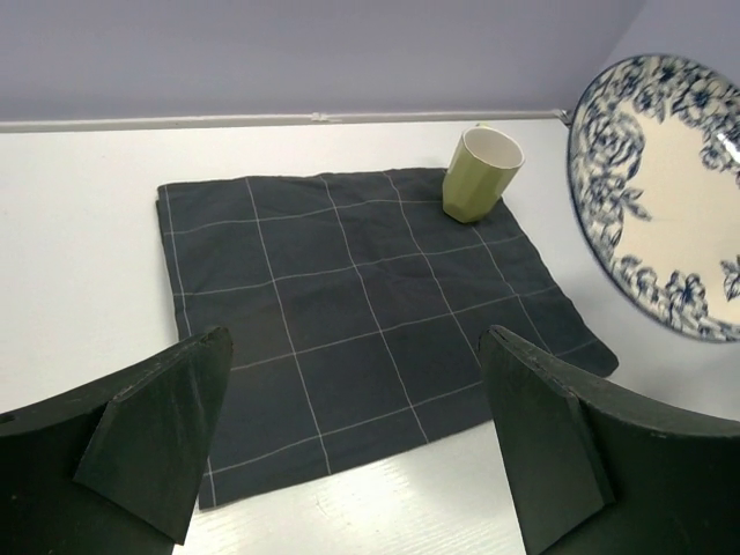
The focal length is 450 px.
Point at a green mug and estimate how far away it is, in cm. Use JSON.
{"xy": [487, 161], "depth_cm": 59.0}
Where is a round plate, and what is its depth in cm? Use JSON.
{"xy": [653, 143], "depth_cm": 34.4}
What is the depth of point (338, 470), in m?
0.396
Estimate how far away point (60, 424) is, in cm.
7.1
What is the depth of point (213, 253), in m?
0.489
